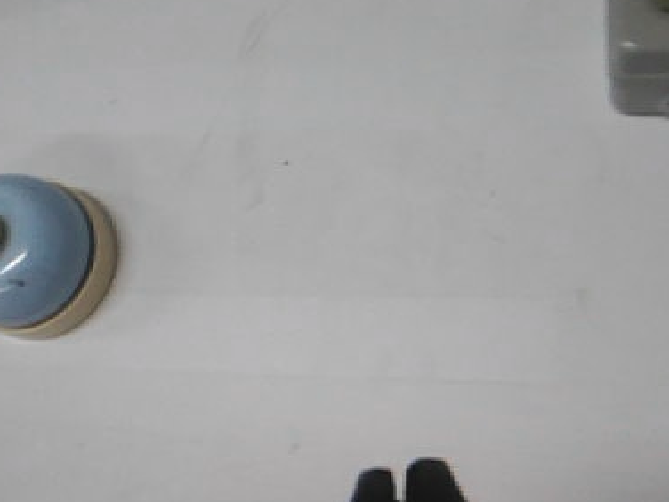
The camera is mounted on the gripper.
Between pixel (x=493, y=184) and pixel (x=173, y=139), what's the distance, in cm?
13.0cm

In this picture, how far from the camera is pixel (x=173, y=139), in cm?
36.0cm

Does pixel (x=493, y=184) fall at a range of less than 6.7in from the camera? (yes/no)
no

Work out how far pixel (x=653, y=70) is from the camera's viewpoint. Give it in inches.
11.1in

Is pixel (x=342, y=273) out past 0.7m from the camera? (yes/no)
no

